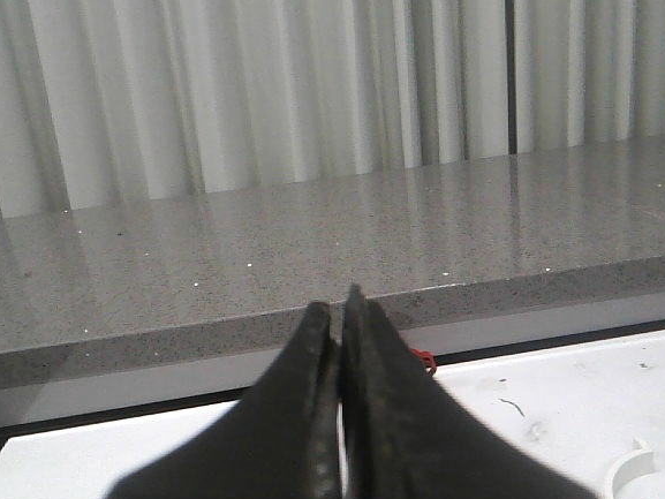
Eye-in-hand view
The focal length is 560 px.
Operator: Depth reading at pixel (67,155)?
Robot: 1168 mm
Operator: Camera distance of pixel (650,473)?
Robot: 462 mm
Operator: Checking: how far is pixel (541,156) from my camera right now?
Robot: 1218 mm
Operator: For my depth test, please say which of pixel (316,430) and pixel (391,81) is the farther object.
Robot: pixel (391,81)
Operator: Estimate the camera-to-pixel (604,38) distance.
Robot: 1202 mm
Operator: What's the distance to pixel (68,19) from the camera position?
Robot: 1090 mm
